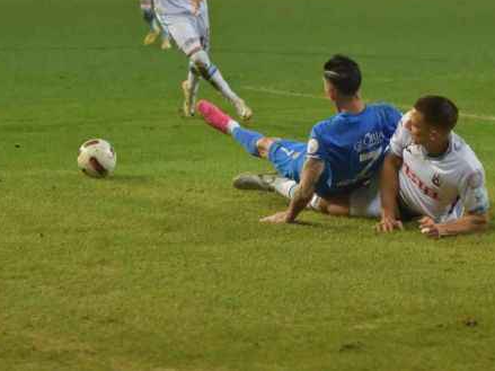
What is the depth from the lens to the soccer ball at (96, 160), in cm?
1223.4
